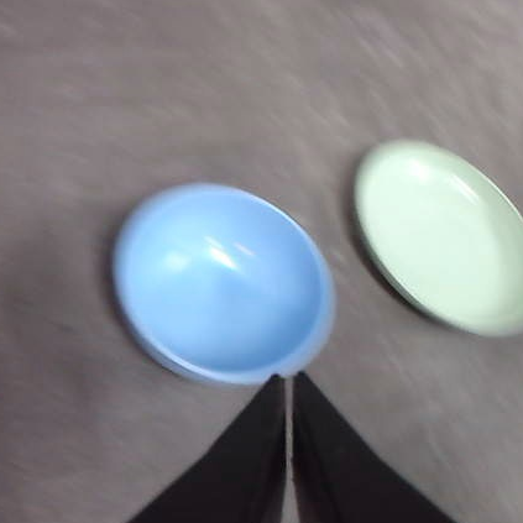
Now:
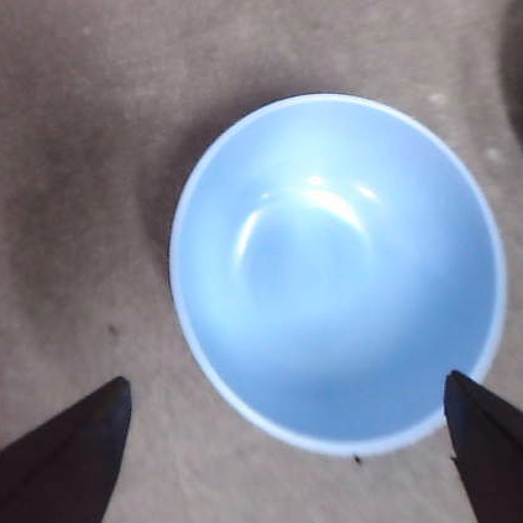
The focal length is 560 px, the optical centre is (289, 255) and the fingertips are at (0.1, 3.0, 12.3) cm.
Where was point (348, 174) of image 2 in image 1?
[234, 240]
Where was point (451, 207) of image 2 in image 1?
[299, 265]
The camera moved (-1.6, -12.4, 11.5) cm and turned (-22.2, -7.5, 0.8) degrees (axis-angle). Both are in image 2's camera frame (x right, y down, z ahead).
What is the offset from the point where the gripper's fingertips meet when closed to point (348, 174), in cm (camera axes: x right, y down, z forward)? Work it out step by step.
Match in image 1: (234, 240)
Lens distortion: small
Corrected for the turn = (234, 240) rotated by (22.2, 7.5, -0.8) degrees = (305, 9)
Disparity in y = 9 - 174 = -165 px
Pixels from centre = 9 - 255 = -246 px
Depth = (focal length · move down - pixels from centre · move ahead) / disparity = (560 · (-12.4) - (-246) · 11.5) / (-165) = (-6944 - (-2829)) / (-165) = -4115 / (-165) = 24.9 cm
Right of the camera = (x - centre x) · depth / focal length = (348 - 289) · 24.9 / 560 = 2.6 cm
Down from the camera = (y - centre y) · depth / focal length = (174 - 255) · 24.9 / 560 = -3.6 cm
From the fingertips = (right, down, depth) - fingertips = (2.6, -3.6, 24.9) - (0.1, 3.0, 12.3) = (2.5, -6.6, 12.6) cm
Between the fingers? no
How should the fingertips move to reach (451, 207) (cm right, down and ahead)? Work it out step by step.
Match in image 1: (299, 265)
Lens distortion: small
Corrected for the turn = (299, 265) rotated by (22.2, 7.5, -0.8) degrees = (376, 36)
Disparity in y = 36 - 207 = -171 px
Pixels from centre = 36 - 255 = -219 px
Depth = (focal length · move down - pixels from centre · move ahead) / disparity = (560 · (-12.4) - (-219) · 11.5) / (-171) = (-6944 - (-2518.5)) / (-171) = -4425.5 / (-171) = 25.9 cm
Right of the camera = (x - centre x) · depth / focal length = (451 - 289) · 25.9 / 560 = 7.5 cm
Down from the camera = (y - centre y) · depth / focal length = (207 - 255) · 25.9 / 560 = -2.2 cm
From the fingertips = (right, down, depth) - fingertips = (7.5, -2.2, 25.9) - (0.1, 3.0, 12.3) = (7.4, -5.2, 13.6) cm
Between the fingers? no
